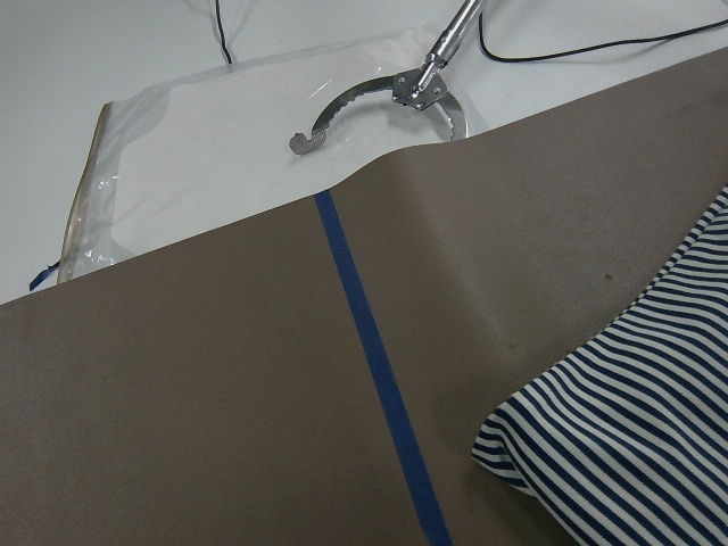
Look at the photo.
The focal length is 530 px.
1. Tell me the distance between the camera and the spot at pixel <412, 124>. Give it in m.
About 0.480m.
2. Compute the depth of the spot at pixel <361, 486> in camera coordinates. Give it in m.
About 0.234m.
3. I'd like the distance from the camera to the spot at pixel <523, 375>. Give it in m.
About 0.244m.
4. What's the range from the camera to the spot at pixel <598, 33> (m)?
About 0.505m.
